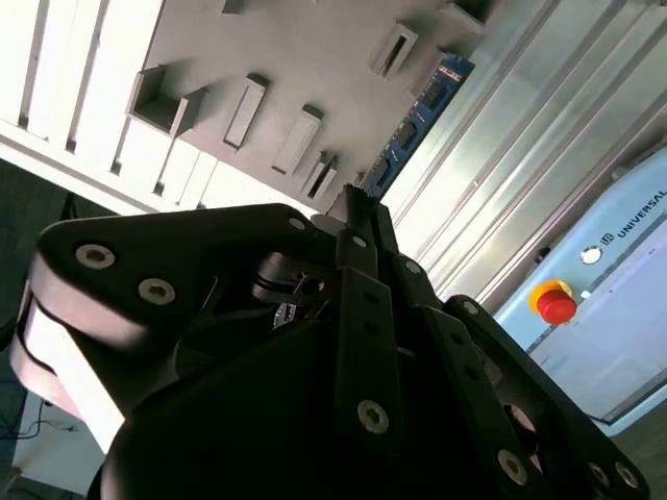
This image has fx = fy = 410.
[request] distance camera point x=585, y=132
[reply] 12.9 in
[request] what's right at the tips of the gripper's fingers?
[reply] the fingertips are at the end of a blue circuit board stick with dark chips that looks like a ram module.
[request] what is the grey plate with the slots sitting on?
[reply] it's on a silver metal table surface with long grooves.
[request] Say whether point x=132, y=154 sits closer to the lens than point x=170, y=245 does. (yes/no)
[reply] No
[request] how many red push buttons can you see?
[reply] just one
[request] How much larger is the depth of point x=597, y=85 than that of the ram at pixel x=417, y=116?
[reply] 6.1 in
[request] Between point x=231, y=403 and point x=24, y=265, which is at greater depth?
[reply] Point x=24, y=265
